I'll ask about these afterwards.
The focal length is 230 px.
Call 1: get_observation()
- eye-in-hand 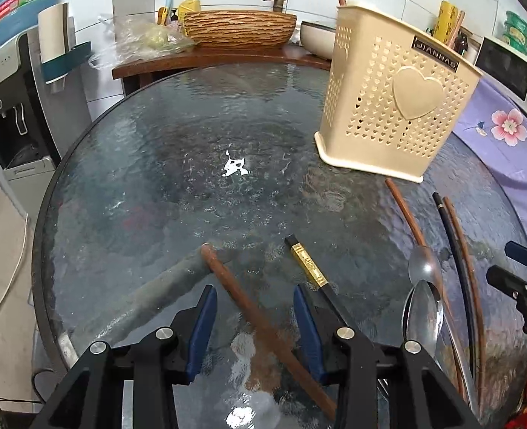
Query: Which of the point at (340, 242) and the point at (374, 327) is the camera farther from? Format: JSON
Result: {"answer": "point at (340, 242)"}
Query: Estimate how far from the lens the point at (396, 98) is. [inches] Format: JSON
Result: {"answer_in": 6.2}
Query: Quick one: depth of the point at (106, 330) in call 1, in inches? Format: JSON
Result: {"answer_in": 4.1}
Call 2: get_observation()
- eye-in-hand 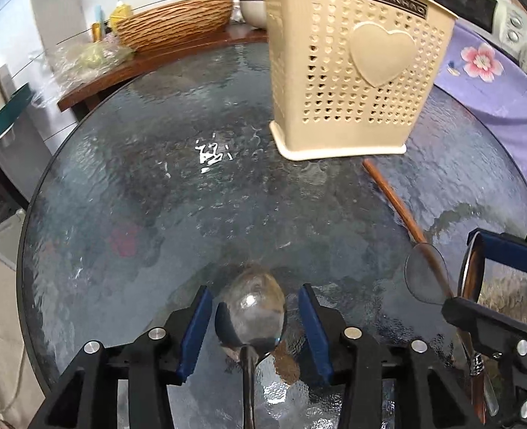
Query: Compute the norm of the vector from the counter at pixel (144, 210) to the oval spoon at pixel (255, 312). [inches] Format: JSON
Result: {"answer_in": 4.8}
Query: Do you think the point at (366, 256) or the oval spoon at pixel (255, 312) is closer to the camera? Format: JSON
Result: {"answer": "oval spoon at pixel (255, 312)"}
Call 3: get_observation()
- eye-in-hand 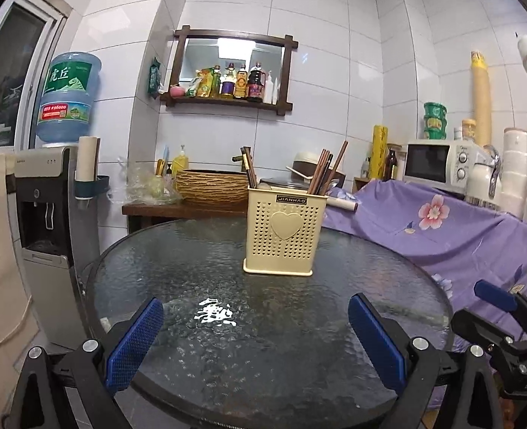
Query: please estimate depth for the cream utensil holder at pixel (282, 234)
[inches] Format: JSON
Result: {"answer_in": 16.2}
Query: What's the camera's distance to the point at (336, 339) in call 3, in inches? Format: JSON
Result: {"answer_in": 10.1}
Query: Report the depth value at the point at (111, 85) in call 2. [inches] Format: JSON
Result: {"answer_in": 18.4}
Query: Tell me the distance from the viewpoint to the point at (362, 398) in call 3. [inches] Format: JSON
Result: {"answer_in": 6.3}
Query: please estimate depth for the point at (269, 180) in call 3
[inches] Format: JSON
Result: {"answer_in": 41.3}
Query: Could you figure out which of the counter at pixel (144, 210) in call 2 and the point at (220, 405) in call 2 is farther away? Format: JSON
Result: {"answer": "counter at pixel (144, 210) in call 2"}
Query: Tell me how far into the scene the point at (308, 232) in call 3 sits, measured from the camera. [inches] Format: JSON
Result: {"answer_in": 16.4}
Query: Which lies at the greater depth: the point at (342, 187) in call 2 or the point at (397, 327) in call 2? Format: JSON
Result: {"answer": "point at (342, 187) in call 2"}
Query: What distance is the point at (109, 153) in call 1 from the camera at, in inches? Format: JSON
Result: {"answer_in": 8.3}
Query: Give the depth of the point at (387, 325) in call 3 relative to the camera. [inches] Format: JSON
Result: {"answer_in": 3.1}
